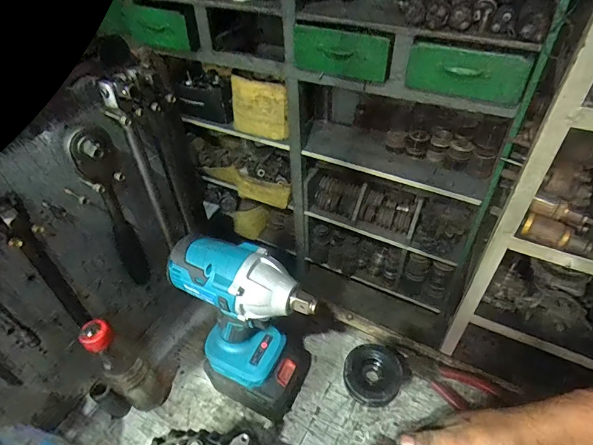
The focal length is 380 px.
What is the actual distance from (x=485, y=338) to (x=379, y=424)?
0.911 meters

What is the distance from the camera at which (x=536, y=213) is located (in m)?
0.859

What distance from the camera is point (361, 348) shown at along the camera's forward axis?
0.559 metres

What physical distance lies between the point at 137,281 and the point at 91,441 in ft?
0.716

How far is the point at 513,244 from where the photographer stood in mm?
883

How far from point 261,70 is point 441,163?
2.237 ft

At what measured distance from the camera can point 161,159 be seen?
0.503m

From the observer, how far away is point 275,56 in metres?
1.135

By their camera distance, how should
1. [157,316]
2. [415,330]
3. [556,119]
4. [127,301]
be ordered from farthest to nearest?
[415,330] → [556,119] → [157,316] → [127,301]

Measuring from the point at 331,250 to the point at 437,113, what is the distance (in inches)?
28.54

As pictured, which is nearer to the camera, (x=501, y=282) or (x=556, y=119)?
(x=556, y=119)

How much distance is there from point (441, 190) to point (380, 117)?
1.284 feet

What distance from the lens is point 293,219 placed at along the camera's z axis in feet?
5.441

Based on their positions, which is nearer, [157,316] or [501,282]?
[157,316]

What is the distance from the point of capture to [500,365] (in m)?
1.267

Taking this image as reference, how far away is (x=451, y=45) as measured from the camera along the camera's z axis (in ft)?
2.983

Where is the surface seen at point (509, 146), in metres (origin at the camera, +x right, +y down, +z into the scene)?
(0.565, -0.202, 0.994)

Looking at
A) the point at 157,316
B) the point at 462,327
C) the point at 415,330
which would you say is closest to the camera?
the point at 157,316

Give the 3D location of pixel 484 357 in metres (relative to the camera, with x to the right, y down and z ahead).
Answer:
(0.636, 0.458, 1.273)

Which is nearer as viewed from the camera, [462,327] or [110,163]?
[110,163]

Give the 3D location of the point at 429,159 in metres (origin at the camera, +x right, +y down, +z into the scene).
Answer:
(0.464, -0.219, 1.309)

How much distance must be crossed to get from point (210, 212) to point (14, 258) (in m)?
1.132

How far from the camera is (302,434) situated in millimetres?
503
